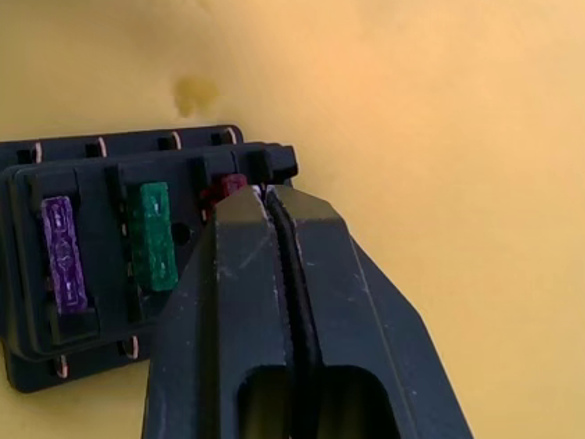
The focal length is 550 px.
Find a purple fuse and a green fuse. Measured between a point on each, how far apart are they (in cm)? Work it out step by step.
Purple fuse: pixel (67, 274), depth ≈ 10.9 cm
Green fuse: pixel (153, 259), depth ≈ 11.4 cm
Difference across the image ≈ 1.7 cm
Depth difference = 11.4 - 10.9 = 0.5 cm
Distance = √(difference across the image² + depth difference²) = √(1.7² + 0.5²) = 1.8 cm
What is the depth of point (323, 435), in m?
0.063
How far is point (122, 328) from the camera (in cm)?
11.2
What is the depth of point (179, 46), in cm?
14.7
